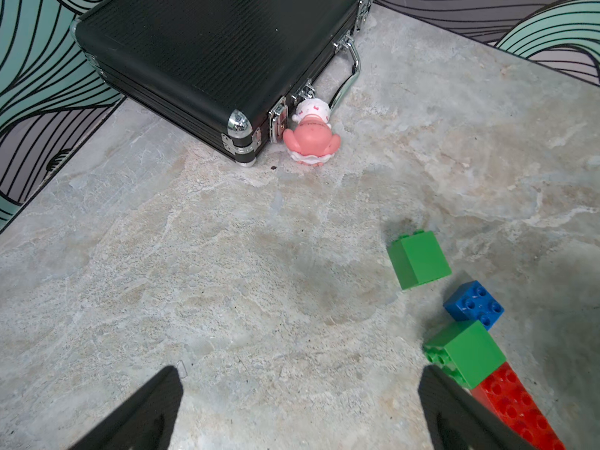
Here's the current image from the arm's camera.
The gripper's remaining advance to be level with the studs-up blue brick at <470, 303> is 10 centimeters.
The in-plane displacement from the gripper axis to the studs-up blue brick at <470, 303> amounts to 15 centimeters right and 6 centimeters down.
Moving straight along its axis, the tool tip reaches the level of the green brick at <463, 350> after 7 centimeters.
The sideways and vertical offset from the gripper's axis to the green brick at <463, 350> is 13 centimeters right and 8 centimeters down.
